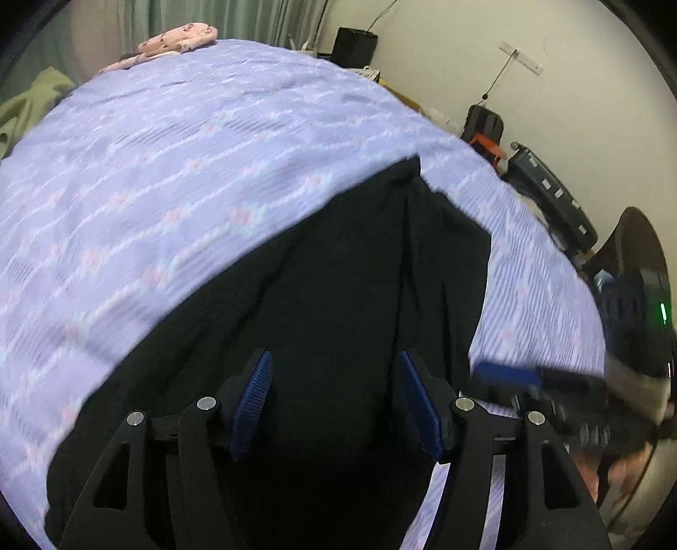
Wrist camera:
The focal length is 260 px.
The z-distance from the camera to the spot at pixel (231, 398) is 8 cm.
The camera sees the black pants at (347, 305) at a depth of 19 cm.
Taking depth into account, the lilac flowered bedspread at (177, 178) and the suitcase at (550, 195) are 153 cm apart.
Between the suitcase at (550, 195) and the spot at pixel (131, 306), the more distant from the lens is the suitcase at (550, 195).
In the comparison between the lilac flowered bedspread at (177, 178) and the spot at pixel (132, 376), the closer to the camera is the spot at pixel (132, 376).
